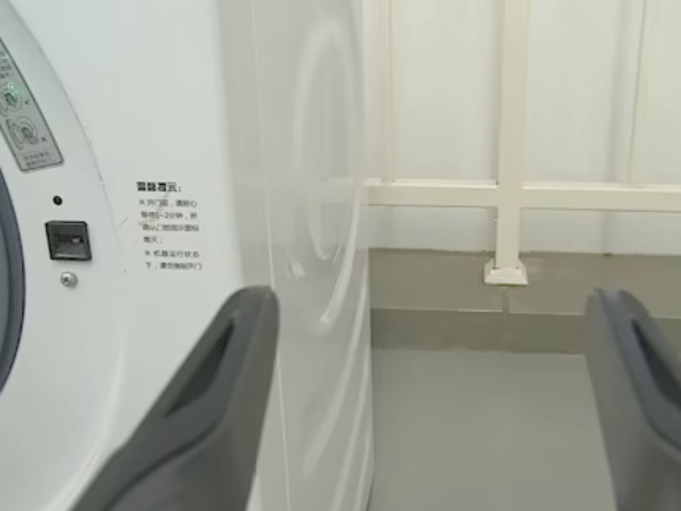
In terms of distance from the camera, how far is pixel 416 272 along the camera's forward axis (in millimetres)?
1434

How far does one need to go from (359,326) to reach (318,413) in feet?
0.727

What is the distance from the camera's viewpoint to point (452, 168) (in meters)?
1.436

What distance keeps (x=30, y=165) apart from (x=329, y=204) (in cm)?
26.1

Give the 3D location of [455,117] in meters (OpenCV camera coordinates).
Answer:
(0.209, -0.252, 1.405)

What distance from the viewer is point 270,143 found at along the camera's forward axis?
45.3 cm

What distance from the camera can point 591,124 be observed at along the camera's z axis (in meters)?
1.385

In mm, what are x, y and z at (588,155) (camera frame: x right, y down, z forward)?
(458, -185, 1405)

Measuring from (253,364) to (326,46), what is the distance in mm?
530

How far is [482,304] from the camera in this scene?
1.309 m

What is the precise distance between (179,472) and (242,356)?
1.8 cm

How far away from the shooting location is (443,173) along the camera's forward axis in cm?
144.2

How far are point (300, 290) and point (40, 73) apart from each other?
213 millimetres

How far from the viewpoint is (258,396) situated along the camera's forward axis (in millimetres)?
97

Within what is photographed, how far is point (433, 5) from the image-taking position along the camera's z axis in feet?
4.421

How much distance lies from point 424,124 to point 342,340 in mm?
782

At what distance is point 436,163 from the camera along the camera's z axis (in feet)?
4.721

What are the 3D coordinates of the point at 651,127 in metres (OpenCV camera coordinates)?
(0.562, -0.232, 1.362)
